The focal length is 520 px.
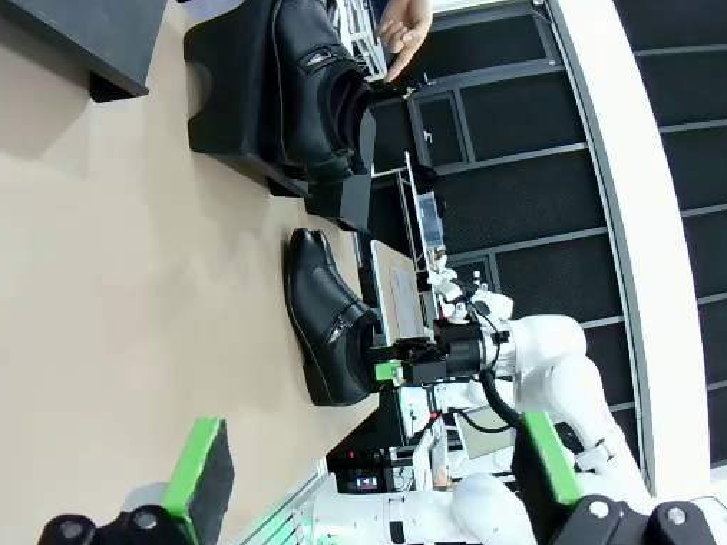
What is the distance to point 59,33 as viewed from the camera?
9.75 inches

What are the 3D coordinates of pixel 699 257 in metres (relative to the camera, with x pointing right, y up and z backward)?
(2.927, 0.144, -3.892)

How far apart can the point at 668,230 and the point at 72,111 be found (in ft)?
15.114

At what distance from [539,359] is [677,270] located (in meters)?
3.980

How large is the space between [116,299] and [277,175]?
0.292 m

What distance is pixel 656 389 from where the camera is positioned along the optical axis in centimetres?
389.8

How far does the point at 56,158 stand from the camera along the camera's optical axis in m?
0.326

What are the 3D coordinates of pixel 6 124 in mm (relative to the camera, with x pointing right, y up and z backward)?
(-236, 99, -277)

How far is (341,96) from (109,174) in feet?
0.972

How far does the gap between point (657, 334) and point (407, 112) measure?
10.588 feet

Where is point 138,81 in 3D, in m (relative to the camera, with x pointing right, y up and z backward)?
(-0.163, 0.139, -0.335)

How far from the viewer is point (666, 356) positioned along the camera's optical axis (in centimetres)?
389.3

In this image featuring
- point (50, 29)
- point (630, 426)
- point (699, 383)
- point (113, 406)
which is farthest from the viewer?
point (630, 426)

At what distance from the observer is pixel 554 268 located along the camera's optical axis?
4652 mm

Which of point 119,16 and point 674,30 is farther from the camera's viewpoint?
point 674,30

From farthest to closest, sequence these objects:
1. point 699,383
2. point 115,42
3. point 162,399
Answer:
point 699,383
point 162,399
point 115,42

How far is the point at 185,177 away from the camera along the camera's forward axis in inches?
20.24

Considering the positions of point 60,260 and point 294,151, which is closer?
point 60,260

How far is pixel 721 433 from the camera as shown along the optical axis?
12.227 feet

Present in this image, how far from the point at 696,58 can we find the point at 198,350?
205.84 inches

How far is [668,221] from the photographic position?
3955 millimetres

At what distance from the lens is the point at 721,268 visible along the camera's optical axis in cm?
382.8
